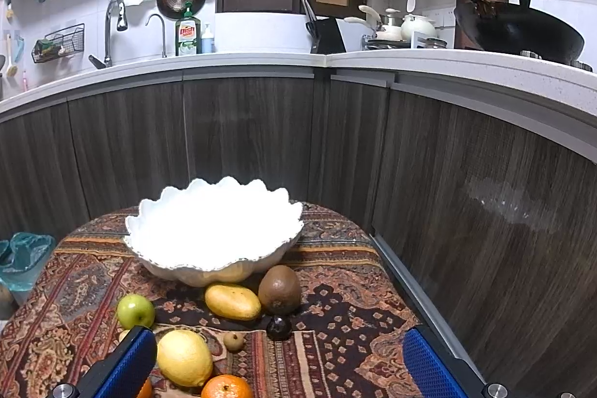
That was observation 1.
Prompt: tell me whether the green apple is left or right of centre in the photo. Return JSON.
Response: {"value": "left"}

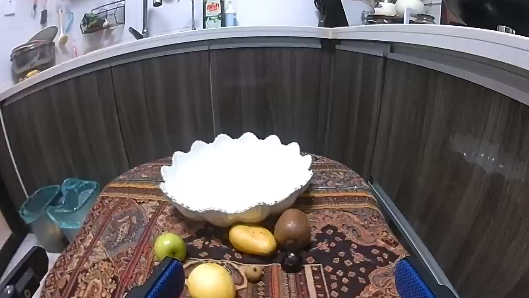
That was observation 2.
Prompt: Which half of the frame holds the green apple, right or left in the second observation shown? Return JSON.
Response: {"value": "left"}

